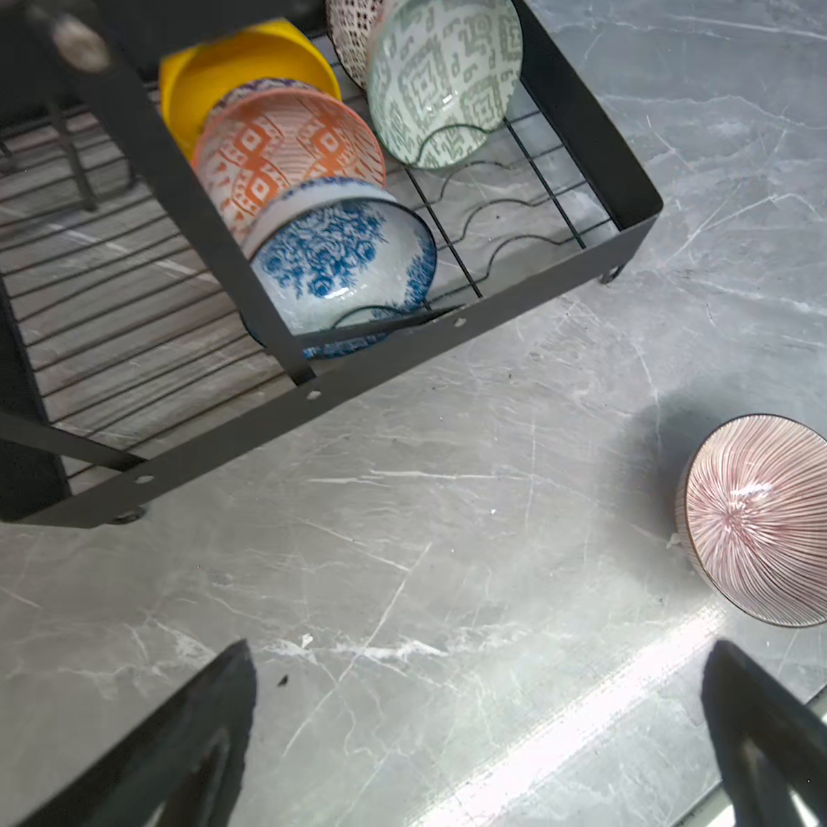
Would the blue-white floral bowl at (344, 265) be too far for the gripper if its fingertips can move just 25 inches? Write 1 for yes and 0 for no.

0

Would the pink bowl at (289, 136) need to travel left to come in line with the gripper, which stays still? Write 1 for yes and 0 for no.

0

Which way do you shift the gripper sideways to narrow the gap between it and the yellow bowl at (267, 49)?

Left

